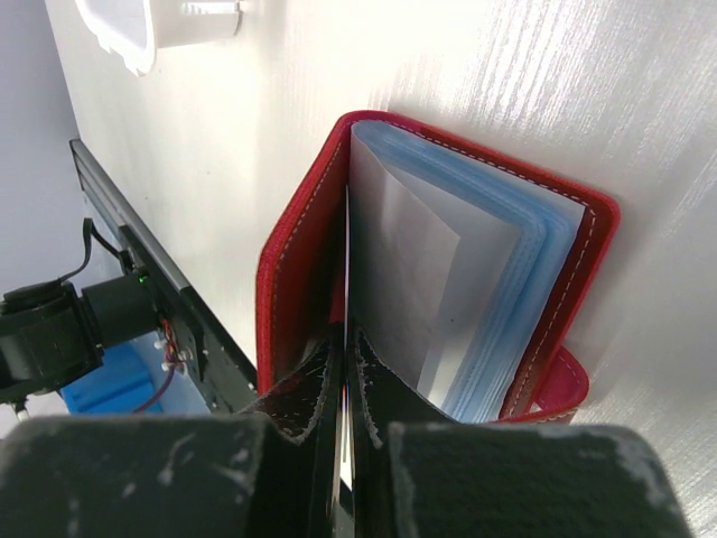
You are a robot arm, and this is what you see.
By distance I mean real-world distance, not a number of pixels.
The distance of the point at x=501, y=364 from the point at x=199, y=37 is about 16.7 centimetres.
The distance of the point at x=327, y=504 from the point at x=17, y=147 is about 70.0 centimetres.
The distance of the point at x=480, y=66 from the point at x=694, y=447 is about 10.2 centimetres.
